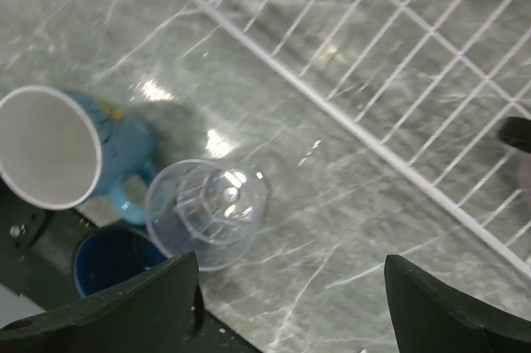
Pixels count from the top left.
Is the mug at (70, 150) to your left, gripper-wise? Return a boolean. true
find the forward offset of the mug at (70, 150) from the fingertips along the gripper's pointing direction 14.3cm
